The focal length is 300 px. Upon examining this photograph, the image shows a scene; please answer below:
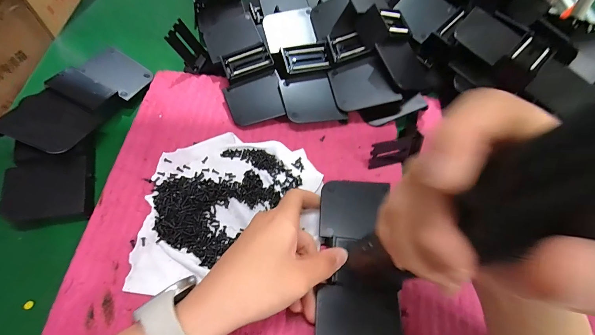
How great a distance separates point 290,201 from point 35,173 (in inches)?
10.24

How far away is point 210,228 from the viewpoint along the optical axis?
288 mm

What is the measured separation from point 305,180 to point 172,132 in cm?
16.6

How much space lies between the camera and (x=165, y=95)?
14.51 inches

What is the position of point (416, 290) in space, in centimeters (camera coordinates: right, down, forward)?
(10.8, 11.1, 27.4)

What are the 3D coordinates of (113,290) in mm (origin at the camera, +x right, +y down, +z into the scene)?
(-164, 109, 260)

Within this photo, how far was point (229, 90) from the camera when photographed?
1.176 feet

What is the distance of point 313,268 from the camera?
0.22 m

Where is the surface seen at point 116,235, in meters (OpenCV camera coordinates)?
(-0.174, 0.065, 0.281)

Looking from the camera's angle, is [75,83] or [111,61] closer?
[75,83]

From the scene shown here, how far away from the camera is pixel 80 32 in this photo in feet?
1.35

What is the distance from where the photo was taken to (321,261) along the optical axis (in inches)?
8.88

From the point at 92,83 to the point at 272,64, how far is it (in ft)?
0.69

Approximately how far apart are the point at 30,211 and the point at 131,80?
179 millimetres

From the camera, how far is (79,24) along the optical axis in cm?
42.3

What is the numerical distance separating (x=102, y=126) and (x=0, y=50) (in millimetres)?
1289

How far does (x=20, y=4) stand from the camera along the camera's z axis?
3.686 ft

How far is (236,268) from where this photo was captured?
0.21 m

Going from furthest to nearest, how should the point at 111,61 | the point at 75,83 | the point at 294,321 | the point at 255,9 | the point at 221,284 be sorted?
1. the point at 255,9
2. the point at 111,61
3. the point at 75,83
4. the point at 294,321
5. the point at 221,284

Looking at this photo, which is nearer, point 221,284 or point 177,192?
point 221,284

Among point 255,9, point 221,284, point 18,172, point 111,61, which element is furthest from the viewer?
point 255,9

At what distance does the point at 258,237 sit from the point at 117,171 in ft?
0.64

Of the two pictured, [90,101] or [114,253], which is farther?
[90,101]
